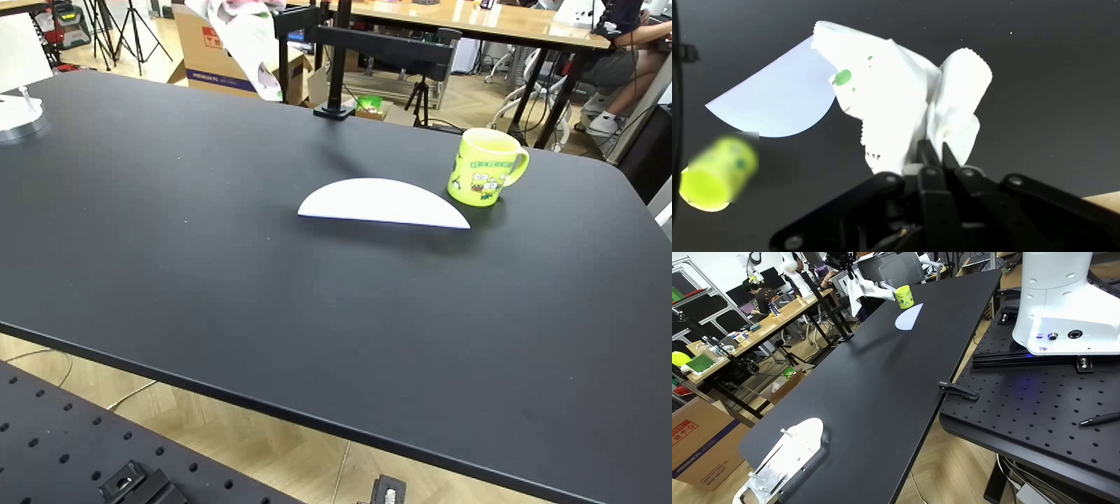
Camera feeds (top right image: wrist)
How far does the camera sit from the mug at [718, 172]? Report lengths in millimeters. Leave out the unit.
450

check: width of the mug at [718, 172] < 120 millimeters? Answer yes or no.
Yes

